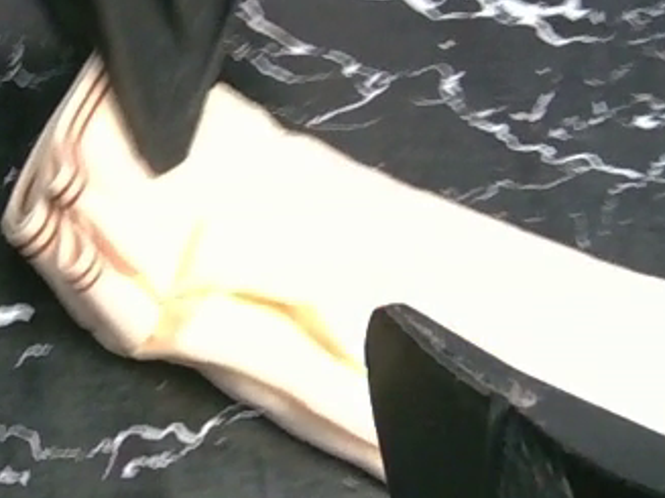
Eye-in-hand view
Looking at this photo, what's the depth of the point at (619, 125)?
I'd estimate 35.5 centimetres.
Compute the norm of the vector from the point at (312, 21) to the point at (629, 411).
I'd say 16.5 centimetres.
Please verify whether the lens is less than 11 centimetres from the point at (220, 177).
no
